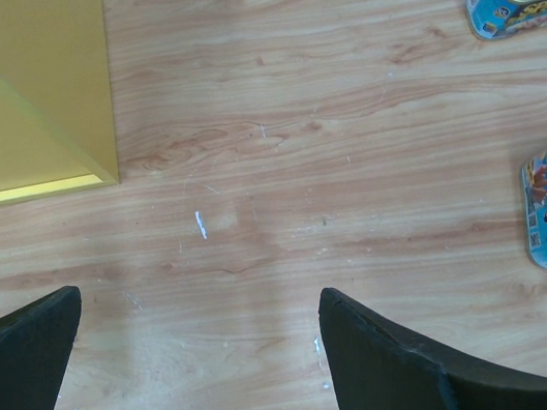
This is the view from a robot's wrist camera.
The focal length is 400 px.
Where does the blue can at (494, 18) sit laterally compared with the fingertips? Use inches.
right 9.4 inches
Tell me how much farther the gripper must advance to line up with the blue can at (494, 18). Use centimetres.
roughly 27.8 centimetres
